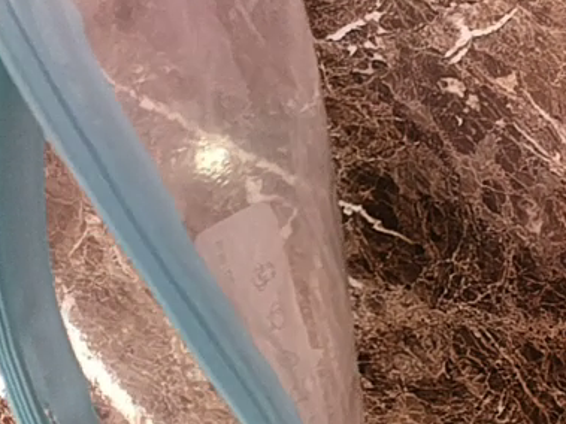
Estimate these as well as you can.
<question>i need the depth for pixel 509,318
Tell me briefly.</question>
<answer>Approximately 24.7 centimeters.</answer>
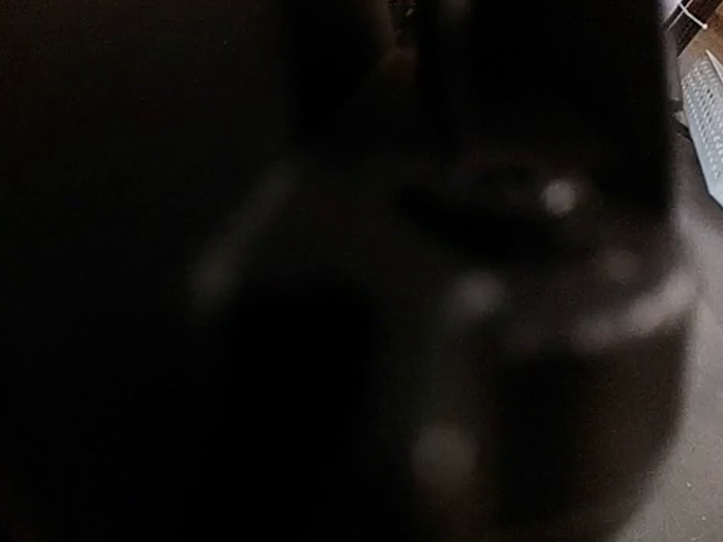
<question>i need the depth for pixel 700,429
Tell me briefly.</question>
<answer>Approximately 35.0 centimeters.</answer>
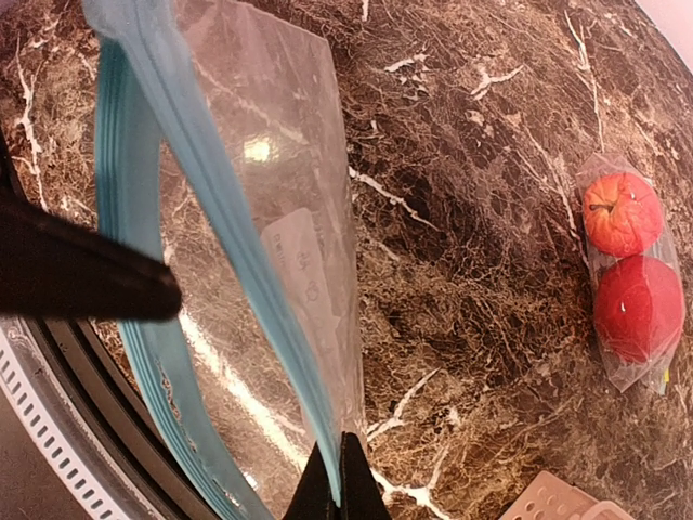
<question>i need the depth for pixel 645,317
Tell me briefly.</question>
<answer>Approximately 18.1 centimeters.</answer>
